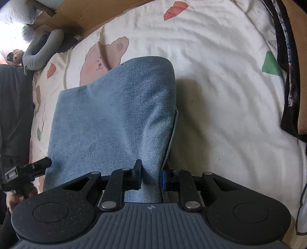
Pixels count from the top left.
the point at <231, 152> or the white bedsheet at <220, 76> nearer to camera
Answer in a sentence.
The closer one is the point at <231, 152>.
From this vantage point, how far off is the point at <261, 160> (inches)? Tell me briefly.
About 4.7 inches from the camera.
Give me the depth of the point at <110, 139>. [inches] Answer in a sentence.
I'd say 6.5 inches.
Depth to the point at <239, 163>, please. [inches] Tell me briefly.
Estimated at 5.2 inches.
